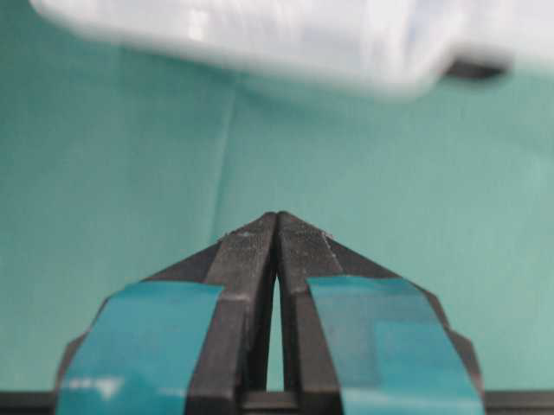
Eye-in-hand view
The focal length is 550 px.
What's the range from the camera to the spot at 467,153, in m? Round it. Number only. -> 0.28
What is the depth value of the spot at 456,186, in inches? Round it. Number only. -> 11
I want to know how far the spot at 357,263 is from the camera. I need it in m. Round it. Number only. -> 0.10
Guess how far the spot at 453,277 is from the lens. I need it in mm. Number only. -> 292
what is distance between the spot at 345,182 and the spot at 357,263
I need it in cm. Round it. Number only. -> 19
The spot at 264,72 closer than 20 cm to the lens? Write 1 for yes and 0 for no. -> 0
